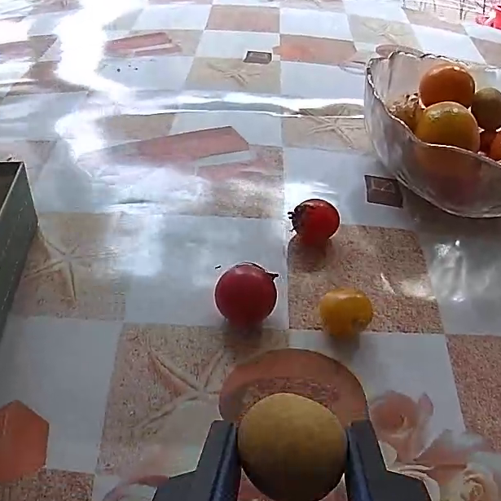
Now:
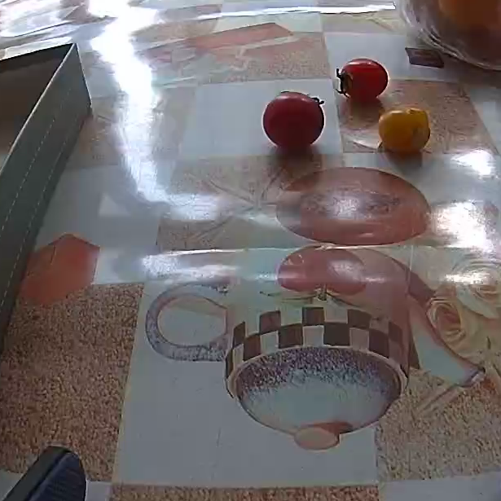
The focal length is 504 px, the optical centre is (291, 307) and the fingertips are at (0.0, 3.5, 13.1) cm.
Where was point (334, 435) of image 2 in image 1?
out of view
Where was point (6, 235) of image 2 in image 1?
out of view
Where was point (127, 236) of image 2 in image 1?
[76, 414]
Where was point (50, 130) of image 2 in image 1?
out of view
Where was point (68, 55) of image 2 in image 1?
[18, 174]
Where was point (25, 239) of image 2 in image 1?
out of view
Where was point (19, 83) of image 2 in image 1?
out of view
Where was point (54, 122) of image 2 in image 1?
[2, 266]
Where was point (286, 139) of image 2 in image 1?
[236, 315]
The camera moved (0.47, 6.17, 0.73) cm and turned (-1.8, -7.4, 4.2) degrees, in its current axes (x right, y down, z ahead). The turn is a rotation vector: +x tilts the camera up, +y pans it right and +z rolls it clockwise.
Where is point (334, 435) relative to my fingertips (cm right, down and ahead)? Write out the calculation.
In image 1: out of view, so can't triangulate
Estimated depth ≈ 12.1 cm
Right of the camera = (x - centre x) × depth / focal length = (334 - 291) × 12.1 / 504 = 1.0 cm
Down from the camera = (y - centre y) × depth / focal length = (435 - 307) × 12.1 / 504 = 3.1 cm
From the fingertips = (right, down, depth) - fingertips = (1.0, 3.1, 12.1) - (0.0, 3.5, 13.1) = (1.0, -0.4, -1.0) cm
Would closing now pinch that exact spot? yes
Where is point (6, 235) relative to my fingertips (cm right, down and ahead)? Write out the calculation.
In image 1: out of view, so can't triangulate
Estimated depth ≈ 14.1 cm
Right of the camera ≈ -9.1 cm
Down from the camera ≈ -2.3 cm
From the fingertips = (right, down, depth) - fingertips = (-9.1, -2.3, 14.1) - (0.0, 3.5, 13.1) = (-9.1, -5.8, 1.0) cm
Would closing now pinch that exact spot? no
